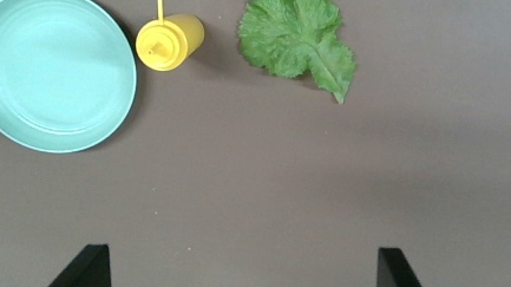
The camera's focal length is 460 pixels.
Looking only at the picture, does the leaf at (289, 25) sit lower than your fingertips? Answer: No.
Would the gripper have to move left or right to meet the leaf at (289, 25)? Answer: Right.
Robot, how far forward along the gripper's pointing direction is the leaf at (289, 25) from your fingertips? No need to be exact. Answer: 0.38 m.
